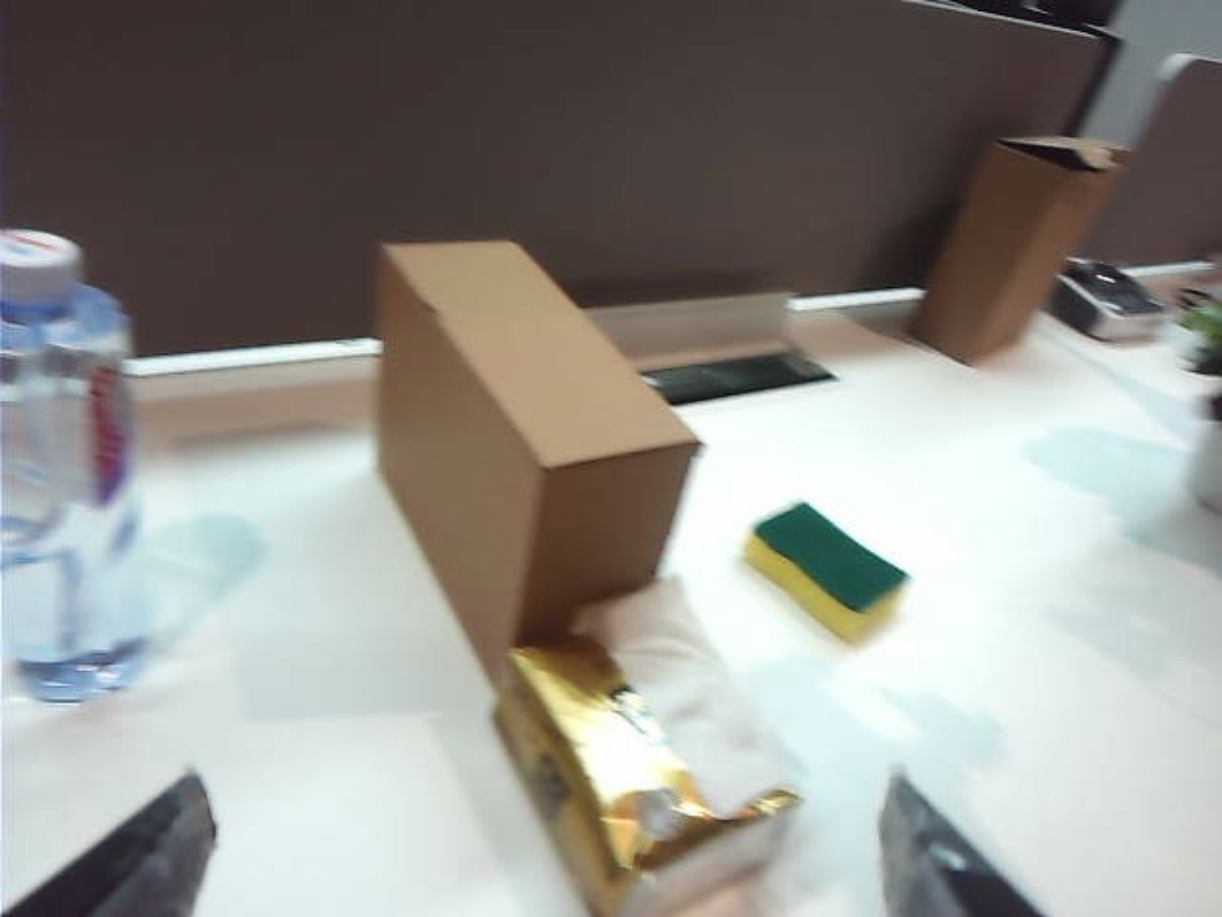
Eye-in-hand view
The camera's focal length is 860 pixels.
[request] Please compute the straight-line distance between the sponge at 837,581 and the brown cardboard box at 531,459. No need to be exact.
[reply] About 11 in.
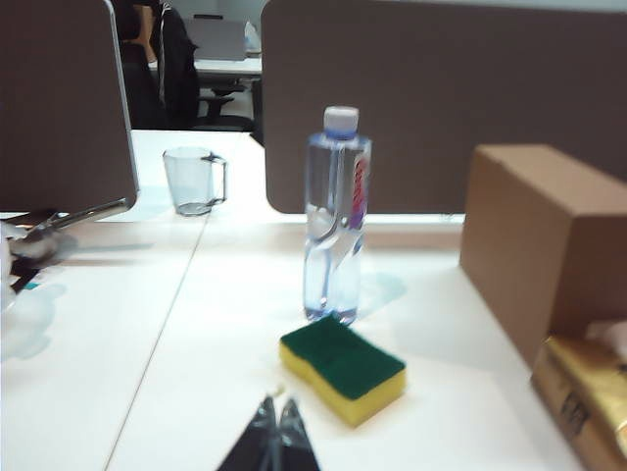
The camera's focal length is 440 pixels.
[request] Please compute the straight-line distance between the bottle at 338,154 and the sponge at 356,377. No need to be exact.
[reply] About 8 in.
